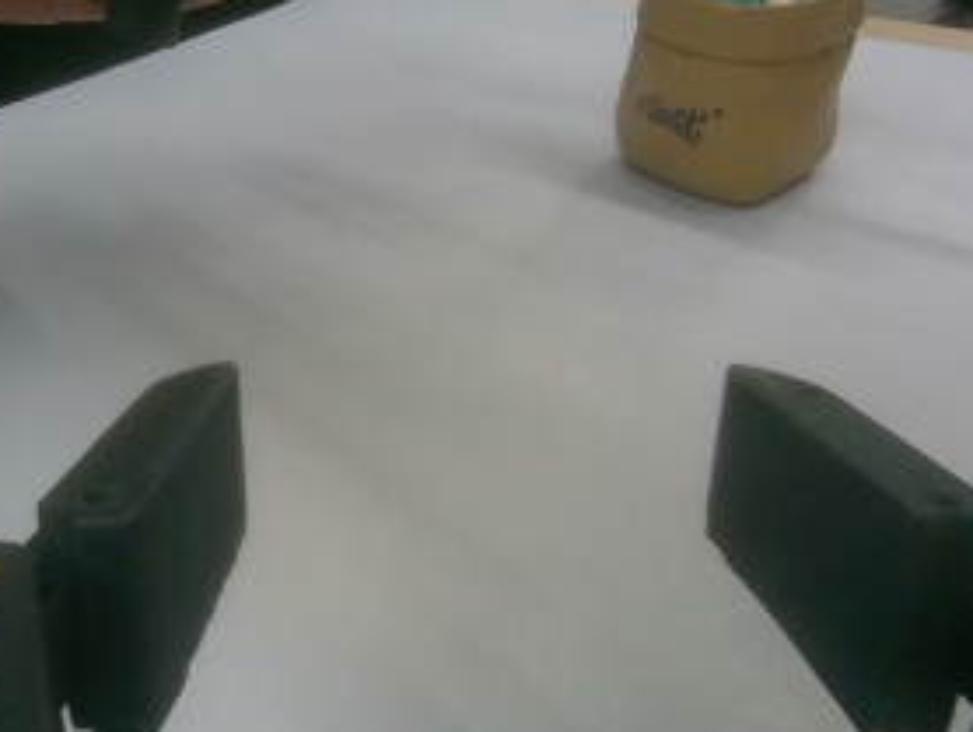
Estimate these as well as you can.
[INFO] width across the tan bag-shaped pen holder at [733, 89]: 7.9 centimetres.
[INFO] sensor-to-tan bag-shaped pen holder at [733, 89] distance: 27.1 centimetres.
